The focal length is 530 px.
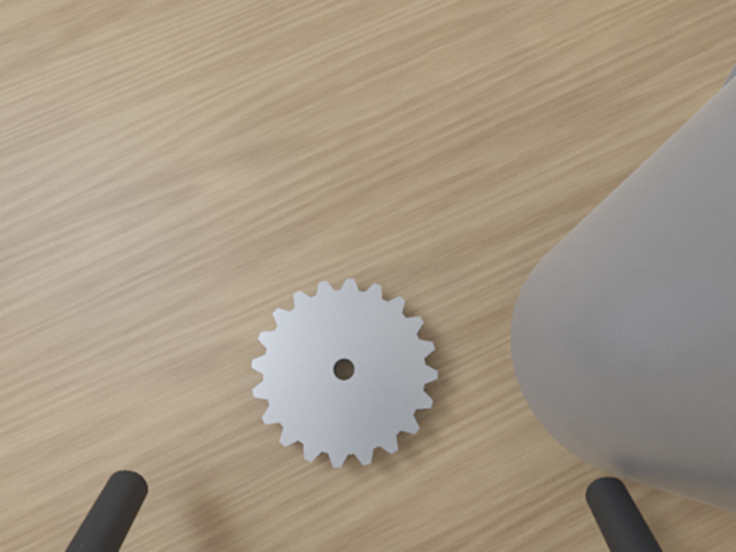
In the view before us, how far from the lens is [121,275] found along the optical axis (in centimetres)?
14.7

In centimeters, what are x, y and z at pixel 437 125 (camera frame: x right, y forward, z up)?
(2.0, 15.4, 4.3)

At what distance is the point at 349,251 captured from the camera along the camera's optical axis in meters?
0.146

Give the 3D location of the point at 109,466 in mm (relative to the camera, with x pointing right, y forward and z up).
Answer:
(-65, 135, -48)

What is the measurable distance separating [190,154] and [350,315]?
68 millimetres

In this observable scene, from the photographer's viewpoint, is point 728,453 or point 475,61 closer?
point 728,453

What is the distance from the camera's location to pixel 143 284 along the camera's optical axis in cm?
14.6

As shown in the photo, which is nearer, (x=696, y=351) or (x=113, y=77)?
(x=696, y=351)

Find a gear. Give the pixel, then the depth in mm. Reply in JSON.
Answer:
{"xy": [355, 400], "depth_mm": 129}

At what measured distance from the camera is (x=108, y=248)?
149 millimetres

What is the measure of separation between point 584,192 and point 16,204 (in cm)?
16.1

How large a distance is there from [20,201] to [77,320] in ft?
0.133

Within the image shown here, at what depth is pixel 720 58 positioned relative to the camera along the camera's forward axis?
0.156 meters

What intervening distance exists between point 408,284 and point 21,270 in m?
0.107

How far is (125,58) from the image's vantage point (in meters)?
0.163

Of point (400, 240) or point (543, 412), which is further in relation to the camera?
point (400, 240)

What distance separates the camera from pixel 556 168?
0.492 ft

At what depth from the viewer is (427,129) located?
15.4 cm
